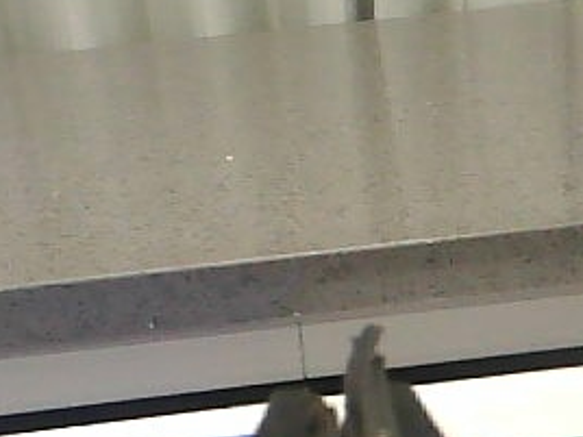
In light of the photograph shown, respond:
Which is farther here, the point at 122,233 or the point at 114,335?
the point at 122,233

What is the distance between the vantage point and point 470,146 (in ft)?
2.508

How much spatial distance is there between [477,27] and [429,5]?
0.441 feet

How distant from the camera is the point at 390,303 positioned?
631mm

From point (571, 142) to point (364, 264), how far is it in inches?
8.54

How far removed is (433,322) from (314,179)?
150mm

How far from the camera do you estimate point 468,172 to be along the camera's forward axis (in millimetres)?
716

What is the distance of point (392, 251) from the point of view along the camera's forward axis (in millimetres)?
617

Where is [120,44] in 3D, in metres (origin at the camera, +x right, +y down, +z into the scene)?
(-0.201, -0.205, 1.269)

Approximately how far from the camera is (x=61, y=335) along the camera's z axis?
0.633 meters

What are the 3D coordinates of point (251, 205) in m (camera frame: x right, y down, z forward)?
(-0.026, -0.009, 0.705)

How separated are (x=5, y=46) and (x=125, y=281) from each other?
734mm

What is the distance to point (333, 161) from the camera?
0.769 m

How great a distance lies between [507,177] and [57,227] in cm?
29.7

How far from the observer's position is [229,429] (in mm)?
634

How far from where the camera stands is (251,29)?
1.275 metres

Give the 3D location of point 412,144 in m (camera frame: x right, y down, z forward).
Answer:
(0.090, -0.055, 0.786)

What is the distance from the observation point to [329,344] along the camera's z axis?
2.118ft
